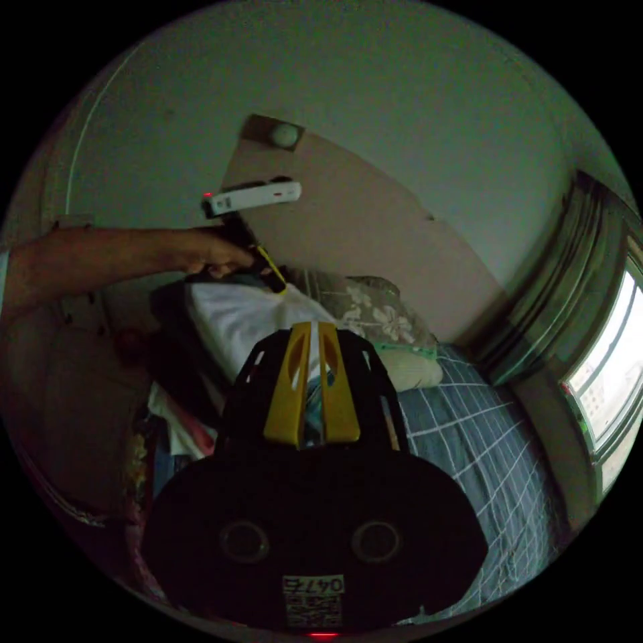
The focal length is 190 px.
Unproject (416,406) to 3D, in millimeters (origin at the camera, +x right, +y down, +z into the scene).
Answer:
(389, 338, 691)

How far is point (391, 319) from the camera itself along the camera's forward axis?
2.384 ft

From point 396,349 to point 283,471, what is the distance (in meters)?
0.633

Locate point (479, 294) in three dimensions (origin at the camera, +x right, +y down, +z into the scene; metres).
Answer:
(1.161, -0.233, 1.119)

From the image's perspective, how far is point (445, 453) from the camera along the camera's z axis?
1.802 ft

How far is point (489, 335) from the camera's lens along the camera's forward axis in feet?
4.217

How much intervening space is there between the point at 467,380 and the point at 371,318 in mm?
1031

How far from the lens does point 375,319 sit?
2.235ft

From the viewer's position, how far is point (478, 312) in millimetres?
1251

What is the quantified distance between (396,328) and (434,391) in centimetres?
43.4

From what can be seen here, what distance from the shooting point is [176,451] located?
0.840 ft

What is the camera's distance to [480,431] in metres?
0.728

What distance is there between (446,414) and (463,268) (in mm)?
863

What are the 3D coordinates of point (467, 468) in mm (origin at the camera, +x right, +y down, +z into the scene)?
(601, 596, 513)

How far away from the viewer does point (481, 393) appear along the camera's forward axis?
3.458 ft

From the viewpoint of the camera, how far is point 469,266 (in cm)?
95.7
